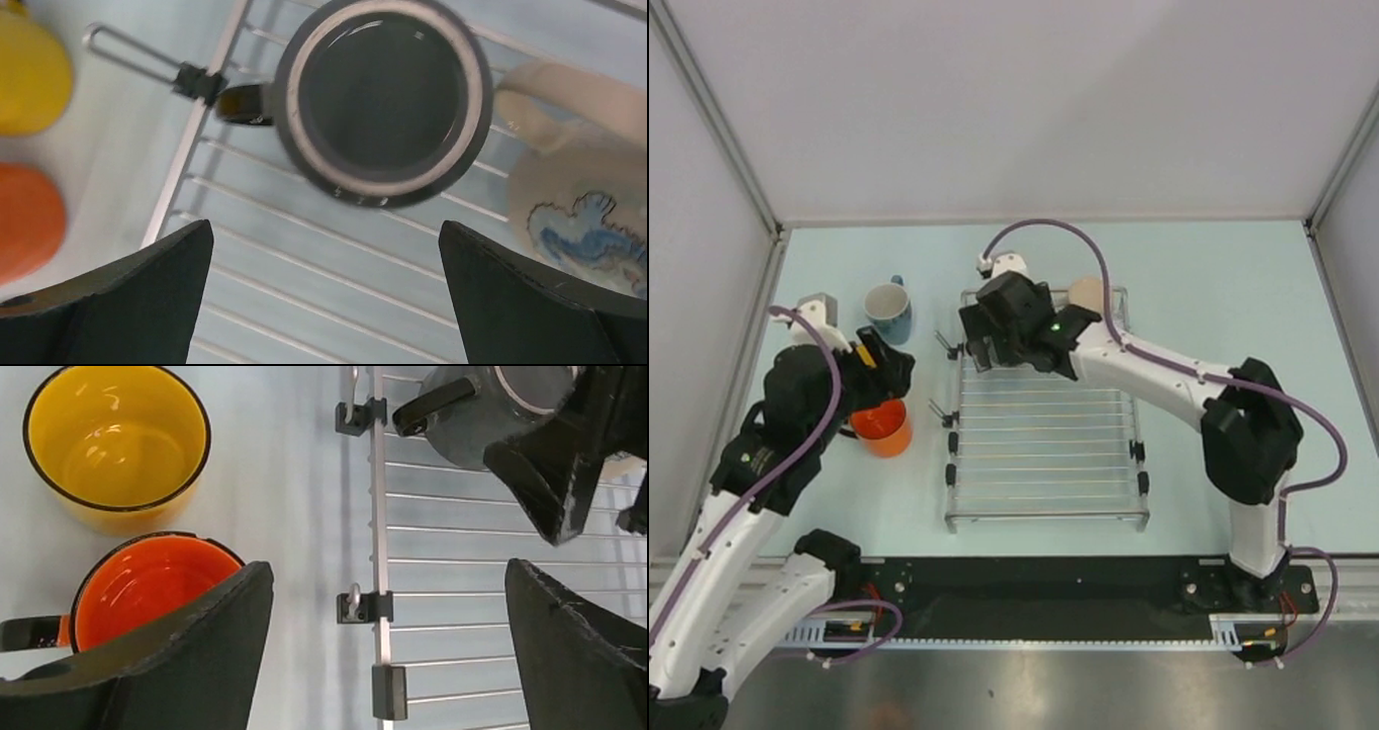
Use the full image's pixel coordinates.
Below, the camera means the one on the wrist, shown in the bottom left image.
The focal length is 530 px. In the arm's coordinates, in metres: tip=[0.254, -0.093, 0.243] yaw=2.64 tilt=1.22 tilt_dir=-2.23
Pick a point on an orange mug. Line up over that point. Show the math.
Orange mug: at (148, 600)
Where the gripper would land: (256, 631)
Gap right in the picture ≈ -0.069 m
Gap up in the picture ≈ 0.016 m
Picture right, in the arm's axes = (cos(yaw), sin(yaw)) = (cos(2.64), sin(2.64)) = (-0.877, 0.481)
Picture up, in the arm's axes = (-sin(yaw), cos(yaw)) = (-0.481, -0.877)
Move = gap right · picture right + gap up · picture up = -0.069 · (-0.877, 0.481) + 0.016 · (-0.481, -0.877) = (0.053, -0.047) m
Target = tip + move = (0.254, -0.093) + (0.053, -0.047) = (0.307, -0.140) m
Distance to move = √(0.053² + (-0.047)²) = 0.071 m
Lined up already (within 0.02 m)? 0.071 ≥ 0.02, so no
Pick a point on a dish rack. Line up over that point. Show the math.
Dish rack: at (376, 505)
Where the gripper would land: (256, 631)
Gap right in the picture ≈ 0.062 m
Gap up in the picture ≈ 0.076 m
Picture right, in the arm's axes = (cos(yaw), sin(yaw)) = (cos(2.64), sin(2.64)) = (-0.877, 0.481)
Picture up, in the arm's axes = (-sin(yaw), cos(yaw)) = (-0.481, -0.877)
Move = gap right · picture right + gap up · picture up = 0.062 · (-0.877, 0.481) + 0.076 · (-0.481, -0.877) = (-0.091, -0.037) m
Target = tip + move = (0.254, -0.093) + (-0.091, -0.037) = (0.163, -0.130) m
Distance to move = √((-0.091)² + (-0.037)²) = 0.098 m
Lined up already (within 0.02 m)? 0.098 ≥ 0.02, so no
